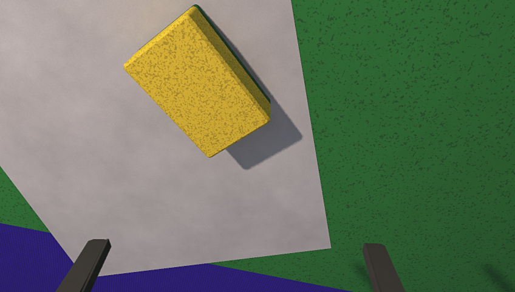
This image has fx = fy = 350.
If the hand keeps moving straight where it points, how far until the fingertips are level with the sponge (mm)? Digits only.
128

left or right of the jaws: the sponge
left

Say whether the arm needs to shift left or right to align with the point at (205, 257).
left

